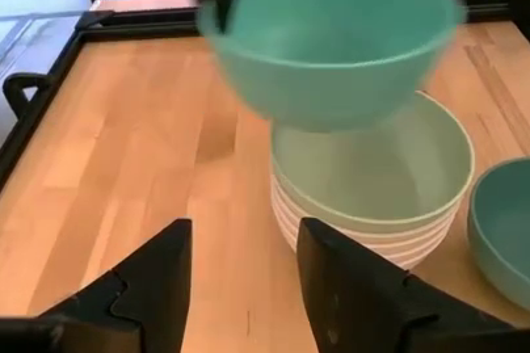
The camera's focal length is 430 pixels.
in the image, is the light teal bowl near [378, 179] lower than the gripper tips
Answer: no
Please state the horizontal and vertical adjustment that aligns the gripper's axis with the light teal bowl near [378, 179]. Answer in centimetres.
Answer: 14.8 centimeters right / 9.4 centimeters down
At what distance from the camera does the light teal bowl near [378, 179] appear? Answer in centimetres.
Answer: 39.8 centimeters
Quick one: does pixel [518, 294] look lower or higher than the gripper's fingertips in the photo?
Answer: lower
